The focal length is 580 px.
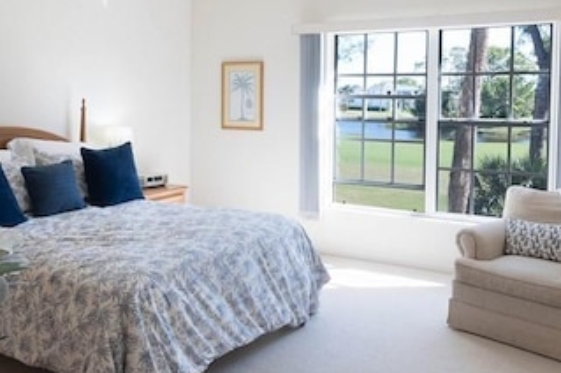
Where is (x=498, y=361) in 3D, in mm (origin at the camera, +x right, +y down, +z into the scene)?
(1191, 939, 3308)

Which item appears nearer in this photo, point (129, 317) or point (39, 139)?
point (129, 317)

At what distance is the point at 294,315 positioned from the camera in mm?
3616

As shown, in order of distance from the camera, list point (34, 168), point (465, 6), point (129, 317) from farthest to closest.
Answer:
1. point (465, 6)
2. point (34, 168)
3. point (129, 317)

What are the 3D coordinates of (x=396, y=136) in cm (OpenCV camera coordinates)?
(104, -46, 518)

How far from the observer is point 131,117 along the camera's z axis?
17.8ft

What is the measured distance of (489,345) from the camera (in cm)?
351

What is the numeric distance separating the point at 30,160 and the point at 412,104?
313cm

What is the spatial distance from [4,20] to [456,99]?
3652 millimetres

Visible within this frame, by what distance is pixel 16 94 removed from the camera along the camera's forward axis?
14.5 feet

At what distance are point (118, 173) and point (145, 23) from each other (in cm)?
186

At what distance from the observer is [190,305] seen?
2.85 metres

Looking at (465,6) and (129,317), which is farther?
(465,6)

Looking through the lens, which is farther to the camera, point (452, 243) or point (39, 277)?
point (452, 243)

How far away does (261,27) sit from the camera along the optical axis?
556 centimetres

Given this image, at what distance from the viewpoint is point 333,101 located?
17.8ft

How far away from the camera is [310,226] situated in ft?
18.3

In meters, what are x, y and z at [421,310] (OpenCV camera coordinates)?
(0.96, 0.82, 4.07)

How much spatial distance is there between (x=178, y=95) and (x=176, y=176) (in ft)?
2.75

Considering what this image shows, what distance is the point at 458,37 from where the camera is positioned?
4.78m

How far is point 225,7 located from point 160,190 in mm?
1985

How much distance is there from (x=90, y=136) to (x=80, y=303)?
2.59m

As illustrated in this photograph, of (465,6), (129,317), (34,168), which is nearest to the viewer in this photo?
(129,317)
